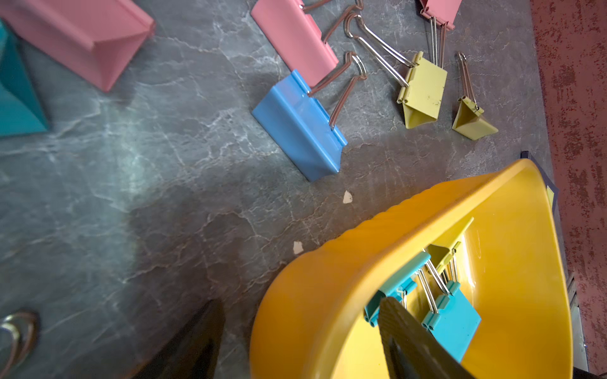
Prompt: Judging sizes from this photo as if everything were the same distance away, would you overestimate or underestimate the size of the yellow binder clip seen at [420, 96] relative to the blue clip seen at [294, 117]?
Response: underestimate

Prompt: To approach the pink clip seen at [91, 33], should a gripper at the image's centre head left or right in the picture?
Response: left

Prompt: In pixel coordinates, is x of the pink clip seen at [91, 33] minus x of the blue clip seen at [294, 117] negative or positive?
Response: negative

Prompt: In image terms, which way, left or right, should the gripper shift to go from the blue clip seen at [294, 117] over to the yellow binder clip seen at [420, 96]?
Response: right

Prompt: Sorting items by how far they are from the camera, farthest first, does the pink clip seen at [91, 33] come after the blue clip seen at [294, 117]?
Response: yes

